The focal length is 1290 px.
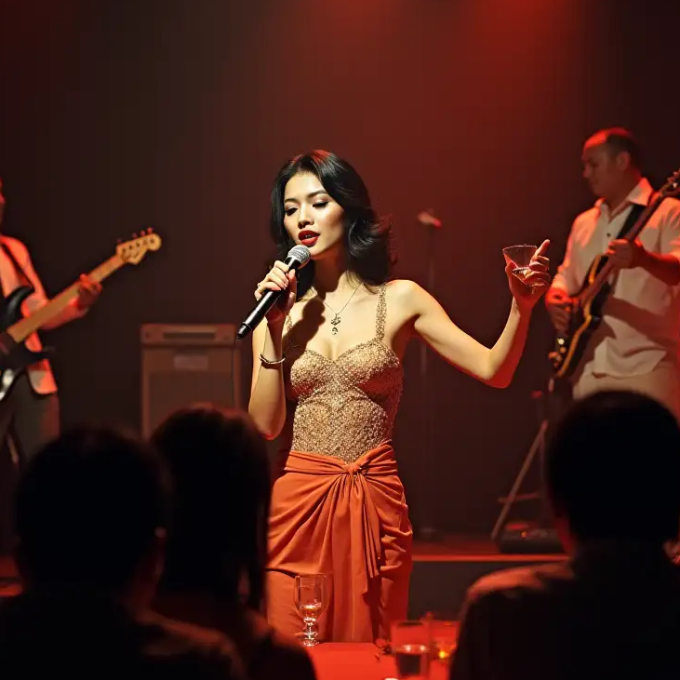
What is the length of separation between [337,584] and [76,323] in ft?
13.7

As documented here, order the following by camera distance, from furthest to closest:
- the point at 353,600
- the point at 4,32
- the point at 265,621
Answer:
1. the point at 4,32
2. the point at 353,600
3. the point at 265,621

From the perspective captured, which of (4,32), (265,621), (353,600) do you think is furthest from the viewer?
(4,32)

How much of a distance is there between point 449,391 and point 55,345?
2158 mm

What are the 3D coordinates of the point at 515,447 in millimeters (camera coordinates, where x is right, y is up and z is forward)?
(962, -591, 7090)

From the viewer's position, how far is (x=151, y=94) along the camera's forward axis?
6943mm

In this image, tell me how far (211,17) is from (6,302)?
2.10 metres

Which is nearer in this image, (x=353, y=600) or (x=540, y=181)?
(x=353, y=600)

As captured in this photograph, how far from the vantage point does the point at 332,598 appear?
10.0ft

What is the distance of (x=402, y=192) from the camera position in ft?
23.0

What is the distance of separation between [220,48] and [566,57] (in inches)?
74.0

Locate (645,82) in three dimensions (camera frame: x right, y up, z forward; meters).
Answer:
(1.65, 1.39, 7.00)

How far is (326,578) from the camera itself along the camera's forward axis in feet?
8.20

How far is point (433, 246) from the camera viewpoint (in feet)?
23.0

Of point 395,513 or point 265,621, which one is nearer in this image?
point 265,621

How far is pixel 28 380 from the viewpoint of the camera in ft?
19.1

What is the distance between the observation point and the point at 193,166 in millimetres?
6969

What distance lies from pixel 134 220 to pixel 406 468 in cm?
199

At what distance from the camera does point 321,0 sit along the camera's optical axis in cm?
695

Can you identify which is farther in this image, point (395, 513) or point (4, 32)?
point (4, 32)

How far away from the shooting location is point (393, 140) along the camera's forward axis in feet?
23.0

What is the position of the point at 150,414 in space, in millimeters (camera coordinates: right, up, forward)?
(-926, -363, 6264)

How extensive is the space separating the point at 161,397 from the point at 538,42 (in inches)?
111
